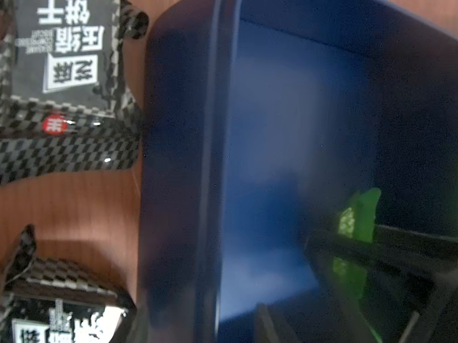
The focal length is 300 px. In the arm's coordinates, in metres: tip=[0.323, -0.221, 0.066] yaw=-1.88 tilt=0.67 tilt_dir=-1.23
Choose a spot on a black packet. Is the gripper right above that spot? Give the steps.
Black packet: at (45, 114)
Spot straight below the gripper: (205, 315)
Offset right in the picture ≈ -0.040 m
Offset up in the picture ≈ 0.060 m
Picture right, in the arm's axes = (cos(yaw), sin(yaw)) = (cos(-1.88), sin(-1.88)) = (-0.304, -0.953)
Picture up, in the arm's axes = (-sin(yaw), cos(yaw)) = (0.953, -0.304)
Move = offset right × picture right + offset up × picture up = -0.040 × (-0.304, -0.953) + 0.060 × (0.953, -0.304) = (0.069, 0.020) m
New position = tip + move = (0.323, -0.221) + (0.069, 0.020) = (0.392, -0.201) m
Length of the move = √(0.069² + 0.020²) = 0.072 m
Lined up (within 0.02 m)? 0.072 ≥ 0.02, so no
